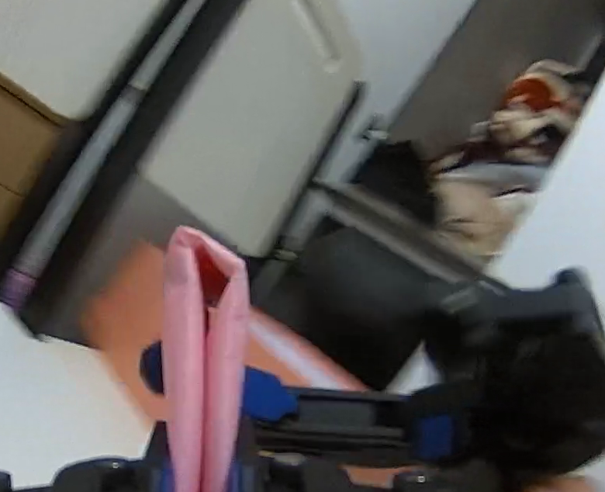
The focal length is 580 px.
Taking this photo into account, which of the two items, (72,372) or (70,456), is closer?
(70,456)

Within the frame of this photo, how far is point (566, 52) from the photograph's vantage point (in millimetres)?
1307

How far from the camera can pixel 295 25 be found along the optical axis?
0.64 m

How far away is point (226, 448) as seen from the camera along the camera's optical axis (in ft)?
0.36

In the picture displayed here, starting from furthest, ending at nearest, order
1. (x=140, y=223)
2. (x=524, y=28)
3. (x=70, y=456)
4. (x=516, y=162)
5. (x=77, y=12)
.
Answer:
(x=524, y=28) → (x=516, y=162) → (x=140, y=223) → (x=77, y=12) → (x=70, y=456)

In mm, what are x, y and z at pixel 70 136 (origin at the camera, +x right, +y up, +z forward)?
(-216, 107, 505)

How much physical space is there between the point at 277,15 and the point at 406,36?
1.453 ft

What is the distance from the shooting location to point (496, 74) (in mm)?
1175

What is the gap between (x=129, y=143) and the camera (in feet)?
1.67

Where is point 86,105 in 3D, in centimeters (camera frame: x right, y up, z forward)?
(-19.7, 13.5, 50.0)

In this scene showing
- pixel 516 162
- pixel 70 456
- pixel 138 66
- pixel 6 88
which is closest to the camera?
pixel 70 456

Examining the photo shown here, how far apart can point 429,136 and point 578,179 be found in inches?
15.51

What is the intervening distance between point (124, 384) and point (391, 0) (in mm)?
766

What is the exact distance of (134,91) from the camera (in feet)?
1.73

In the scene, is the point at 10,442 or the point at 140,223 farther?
the point at 140,223

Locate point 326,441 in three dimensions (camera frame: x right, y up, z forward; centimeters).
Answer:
(1.0, -7.2, 20.4)

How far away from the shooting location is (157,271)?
58.3cm

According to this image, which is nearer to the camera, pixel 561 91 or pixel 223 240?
pixel 223 240

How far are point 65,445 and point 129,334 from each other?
22.8 centimetres

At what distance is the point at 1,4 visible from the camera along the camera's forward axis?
0.40 metres

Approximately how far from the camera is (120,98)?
0.52 meters

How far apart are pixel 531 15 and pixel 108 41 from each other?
1.06 m

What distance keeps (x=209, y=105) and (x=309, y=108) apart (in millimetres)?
200
